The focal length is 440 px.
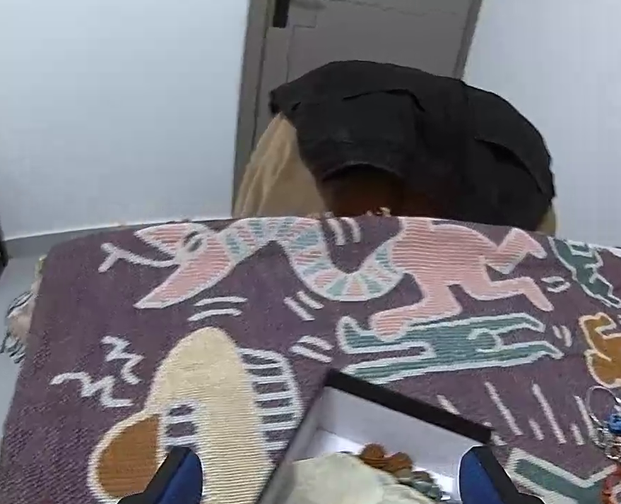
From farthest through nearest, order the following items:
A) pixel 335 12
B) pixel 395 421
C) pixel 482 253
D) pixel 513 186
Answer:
pixel 335 12 → pixel 513 186 → pixel 482 253 → pixel 395 421

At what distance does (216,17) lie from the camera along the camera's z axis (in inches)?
52.73

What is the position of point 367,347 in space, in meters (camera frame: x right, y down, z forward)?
(0.046, 0.076, 0.340)

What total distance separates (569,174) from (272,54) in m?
1.069

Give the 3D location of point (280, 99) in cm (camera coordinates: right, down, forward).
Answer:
(-4.6, -23.5, 63.7)

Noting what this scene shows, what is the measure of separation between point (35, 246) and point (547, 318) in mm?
1833

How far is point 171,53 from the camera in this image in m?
1.368

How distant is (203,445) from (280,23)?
4.901 ft

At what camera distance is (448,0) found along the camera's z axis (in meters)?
1.466

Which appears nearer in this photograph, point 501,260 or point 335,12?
point 501,260

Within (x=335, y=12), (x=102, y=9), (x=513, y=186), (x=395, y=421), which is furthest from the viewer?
(x=335, y=12)

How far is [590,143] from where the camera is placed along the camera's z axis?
3.472ft

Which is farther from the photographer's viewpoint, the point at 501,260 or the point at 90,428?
the point at 501,260

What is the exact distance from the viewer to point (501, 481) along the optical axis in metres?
0.085

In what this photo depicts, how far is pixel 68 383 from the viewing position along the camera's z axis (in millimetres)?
265

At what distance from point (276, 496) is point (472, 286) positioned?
0.325 meters

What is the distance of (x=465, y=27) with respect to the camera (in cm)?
154.4

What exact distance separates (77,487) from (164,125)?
1.497 m

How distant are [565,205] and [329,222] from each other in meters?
1.061

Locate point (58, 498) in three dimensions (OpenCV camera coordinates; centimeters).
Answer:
(-15.1, 13.4, 19.2)

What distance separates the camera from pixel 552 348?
1.211 feet

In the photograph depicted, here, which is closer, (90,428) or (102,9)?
(90,428)

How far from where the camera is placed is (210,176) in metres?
1.678
